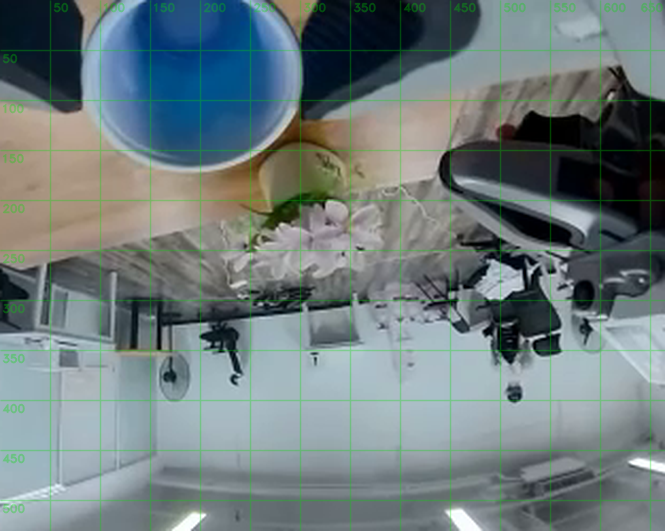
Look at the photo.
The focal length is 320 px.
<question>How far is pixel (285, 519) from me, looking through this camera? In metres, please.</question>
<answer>roughly 4.28 m</answer>
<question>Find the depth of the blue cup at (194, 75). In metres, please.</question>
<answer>roughly 0.10 m</answer>
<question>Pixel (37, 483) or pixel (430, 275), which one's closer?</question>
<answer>pixel (37, 483)</answer>
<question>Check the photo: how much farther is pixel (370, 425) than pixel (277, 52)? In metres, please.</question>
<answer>roughly 4.73 m</answer>
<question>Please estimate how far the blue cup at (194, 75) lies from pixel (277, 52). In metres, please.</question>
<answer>roughly 0.04 m</answer>
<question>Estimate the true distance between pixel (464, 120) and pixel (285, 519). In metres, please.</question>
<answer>roughly 5.44 m</answer>
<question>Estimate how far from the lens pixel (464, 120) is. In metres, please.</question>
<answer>roughly 1.66 m</answer>
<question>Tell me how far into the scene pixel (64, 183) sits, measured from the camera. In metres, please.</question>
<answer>roughly 0.36 m</answer>
